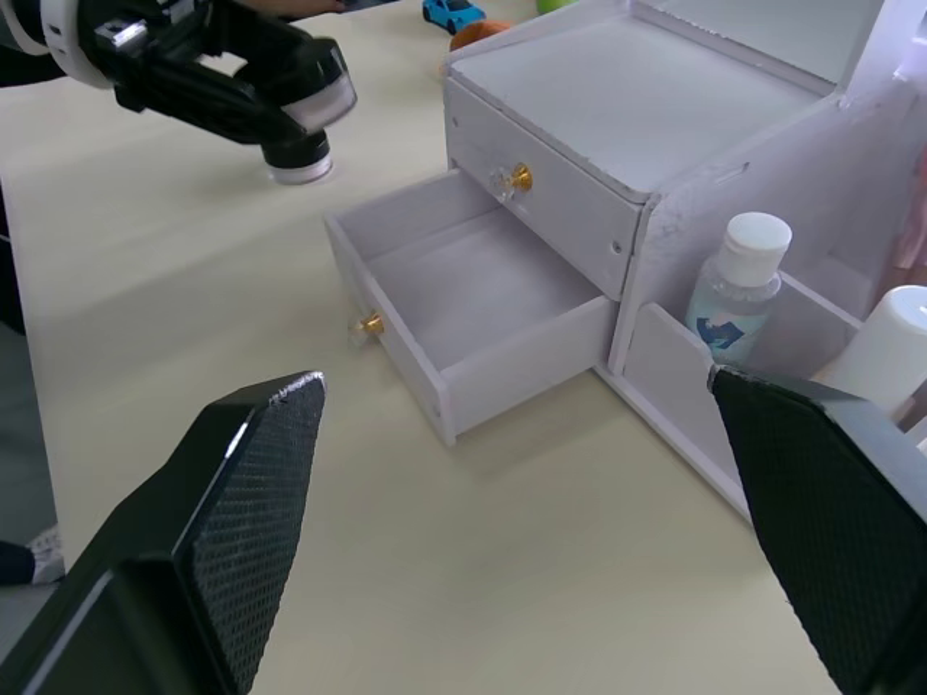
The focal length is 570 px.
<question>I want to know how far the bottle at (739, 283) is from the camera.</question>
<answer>0.218 m</answer>
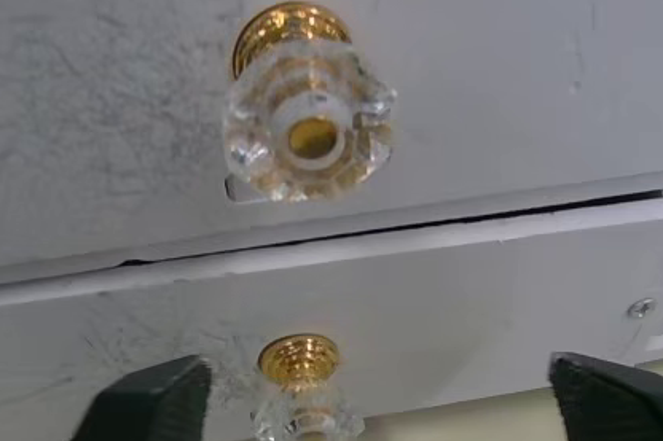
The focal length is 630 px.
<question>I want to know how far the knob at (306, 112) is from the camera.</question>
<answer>0.064 m</answer>
